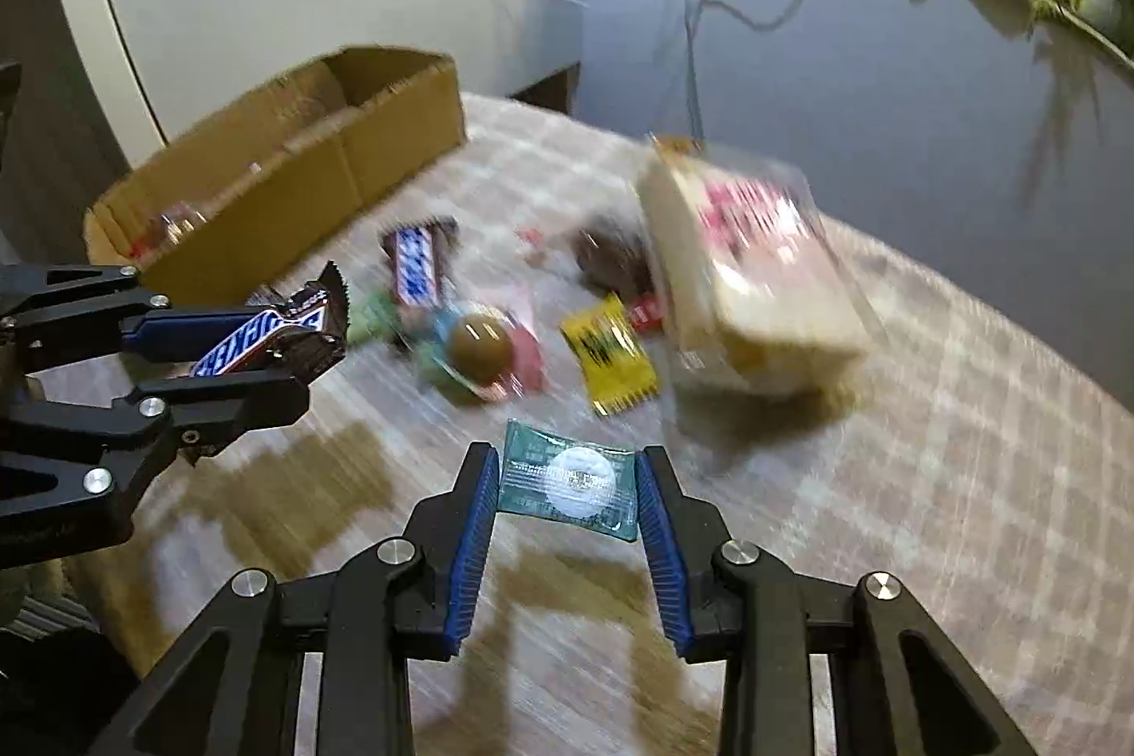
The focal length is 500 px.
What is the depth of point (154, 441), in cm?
9.1
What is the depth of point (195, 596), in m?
0.140
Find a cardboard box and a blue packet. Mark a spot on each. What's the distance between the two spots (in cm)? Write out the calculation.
Cardboard box: pixel (320, 141), depth ≈ 23.1 cm
Blue packet: pixel (551, 476), depth ≈ 12.6 cm
Gap in the image plane ≈ 19.0 cm
Depth gap = 23.1 - 12.6 = 10.5 cm
Total distance = √(gap in the image plane² + depth gap²) = √(19.0² + 10.5²) = 21.7 cm
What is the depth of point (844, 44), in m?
0.464
